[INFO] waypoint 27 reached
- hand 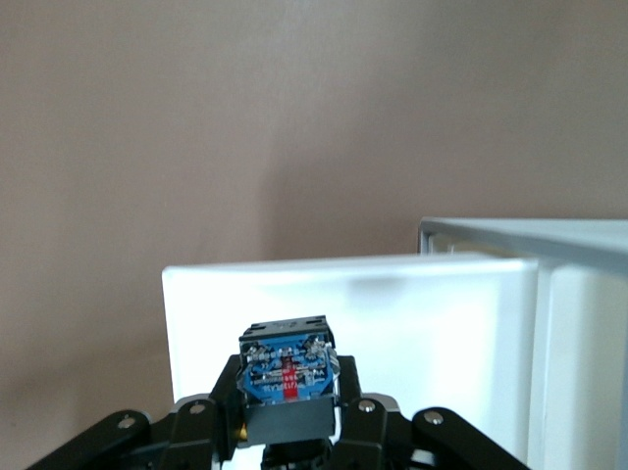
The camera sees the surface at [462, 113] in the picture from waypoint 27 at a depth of 0.40 m.
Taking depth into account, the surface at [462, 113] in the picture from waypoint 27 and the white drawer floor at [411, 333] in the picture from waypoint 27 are 0.24 m apart.
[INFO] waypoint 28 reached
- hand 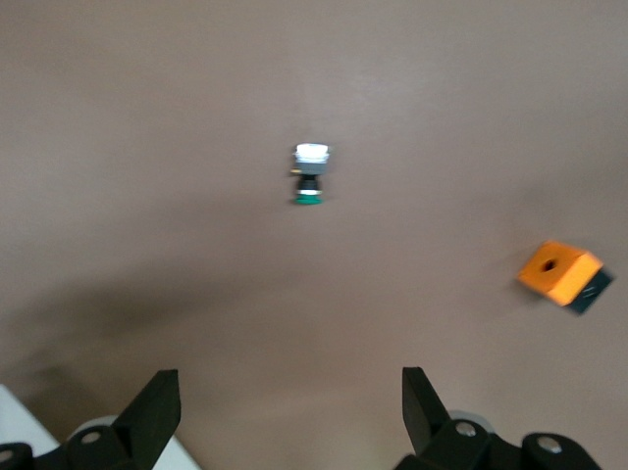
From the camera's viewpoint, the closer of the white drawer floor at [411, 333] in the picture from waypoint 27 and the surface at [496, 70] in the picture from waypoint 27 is the white drawer floor at [411, 333] in the picture from waypoint 27.
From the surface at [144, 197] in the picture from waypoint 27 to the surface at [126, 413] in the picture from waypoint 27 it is 0.34 m.
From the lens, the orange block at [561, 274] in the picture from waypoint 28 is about 0.51 m away.
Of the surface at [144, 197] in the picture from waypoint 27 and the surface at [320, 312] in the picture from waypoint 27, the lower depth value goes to the surface at [320, 312] in the picture from waypoint 27.
